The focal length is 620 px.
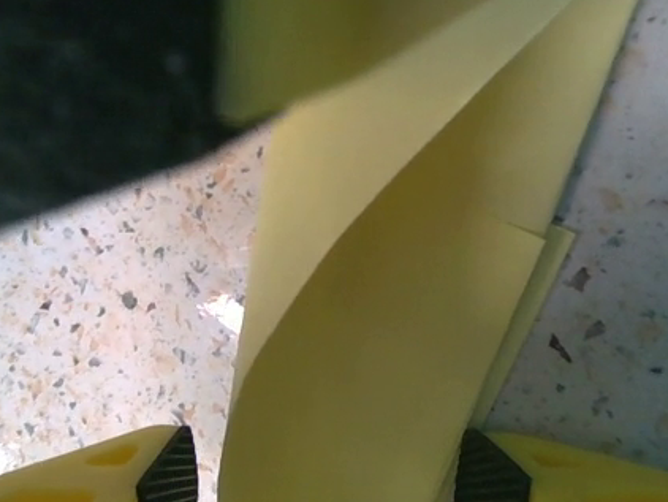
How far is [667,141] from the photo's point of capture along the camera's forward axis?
80 mm

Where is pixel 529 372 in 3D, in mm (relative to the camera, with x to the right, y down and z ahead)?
(28, 17, 90)

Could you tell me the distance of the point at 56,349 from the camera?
0.425 ft

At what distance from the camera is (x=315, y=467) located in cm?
10.0

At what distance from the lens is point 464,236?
0.289 ft

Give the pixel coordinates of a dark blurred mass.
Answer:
(3, 30)

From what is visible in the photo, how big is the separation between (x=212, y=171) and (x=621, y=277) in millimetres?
68

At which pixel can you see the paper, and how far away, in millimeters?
(399,301), 92 millimeters

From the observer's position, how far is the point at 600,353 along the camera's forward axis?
0.086 metres

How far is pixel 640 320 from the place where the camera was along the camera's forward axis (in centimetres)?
8.3

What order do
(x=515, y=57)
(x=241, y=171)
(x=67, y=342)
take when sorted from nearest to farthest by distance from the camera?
(x=515, y=57) → (x=241, y=171) → (x=67, y=342)

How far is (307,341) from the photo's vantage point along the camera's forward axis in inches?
3.80

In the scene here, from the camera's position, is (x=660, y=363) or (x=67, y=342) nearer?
(x=660, y=363)

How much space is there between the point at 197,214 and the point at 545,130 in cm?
6.1

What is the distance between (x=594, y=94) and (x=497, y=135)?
0.044 ft

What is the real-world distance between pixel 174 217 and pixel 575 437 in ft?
0.248

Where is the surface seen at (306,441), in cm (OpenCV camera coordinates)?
(-0.4, 3.0, 10.0)

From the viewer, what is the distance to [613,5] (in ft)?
0.259

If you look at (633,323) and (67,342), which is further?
(67,342)
